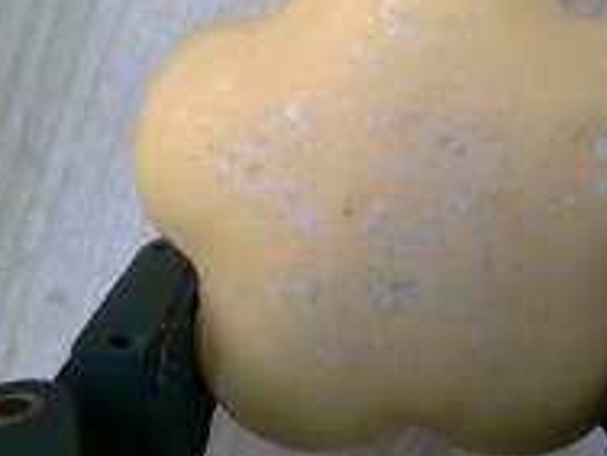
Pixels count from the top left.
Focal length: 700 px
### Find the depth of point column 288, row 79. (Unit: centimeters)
7.2

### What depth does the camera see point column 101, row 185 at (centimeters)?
11.3

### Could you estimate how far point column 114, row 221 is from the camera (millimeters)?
114

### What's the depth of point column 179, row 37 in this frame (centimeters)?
10.8

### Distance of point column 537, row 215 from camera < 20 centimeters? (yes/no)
Yes

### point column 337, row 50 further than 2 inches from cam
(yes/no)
Yes

